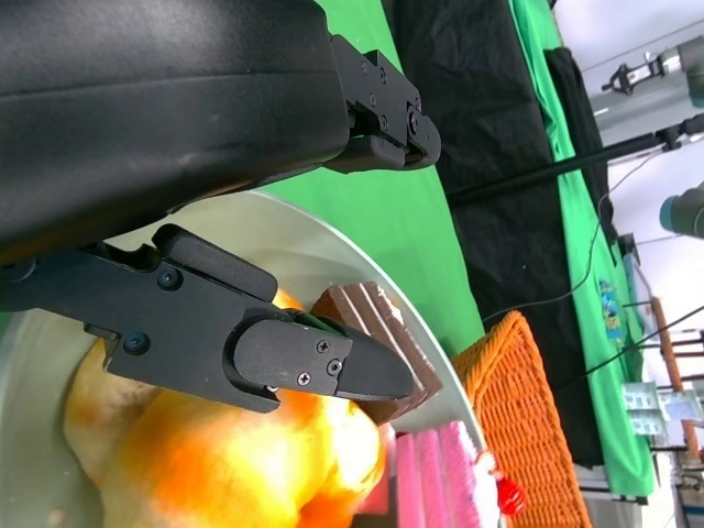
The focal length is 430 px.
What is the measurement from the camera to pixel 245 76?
0.078 meters

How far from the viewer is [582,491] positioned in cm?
89.4

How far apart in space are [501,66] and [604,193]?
0.497m

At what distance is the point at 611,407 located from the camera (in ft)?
2.695

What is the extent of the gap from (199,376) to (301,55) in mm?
73

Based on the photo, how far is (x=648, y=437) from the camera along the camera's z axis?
36.06 inches

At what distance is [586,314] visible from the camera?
0.799 meters

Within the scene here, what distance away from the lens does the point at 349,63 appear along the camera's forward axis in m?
0.125

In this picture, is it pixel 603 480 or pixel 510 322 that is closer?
pixel 510 322

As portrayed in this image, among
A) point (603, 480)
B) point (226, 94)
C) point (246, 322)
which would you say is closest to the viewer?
point (226, 94)

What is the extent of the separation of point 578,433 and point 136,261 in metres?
0.967

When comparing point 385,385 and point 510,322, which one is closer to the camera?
point 385,385

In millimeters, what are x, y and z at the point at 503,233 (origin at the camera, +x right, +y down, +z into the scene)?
(279, -61, 832)

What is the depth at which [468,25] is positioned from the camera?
29.86 inches

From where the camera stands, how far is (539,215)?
0.800m

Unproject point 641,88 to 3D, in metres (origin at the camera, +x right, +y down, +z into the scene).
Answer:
(0.922, -0.576, 1.384)

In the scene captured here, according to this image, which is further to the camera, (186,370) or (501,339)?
(501,339)

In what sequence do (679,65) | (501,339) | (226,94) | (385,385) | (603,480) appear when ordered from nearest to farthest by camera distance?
(226,94) → (385,385) → (501,339) → (603,480) → (679,65)

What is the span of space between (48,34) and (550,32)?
1.222m

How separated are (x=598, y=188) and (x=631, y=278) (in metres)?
0.571

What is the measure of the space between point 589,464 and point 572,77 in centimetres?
87.4

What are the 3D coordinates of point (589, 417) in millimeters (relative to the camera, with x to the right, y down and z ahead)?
(453, 300, 840)

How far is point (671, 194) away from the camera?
1695 mm
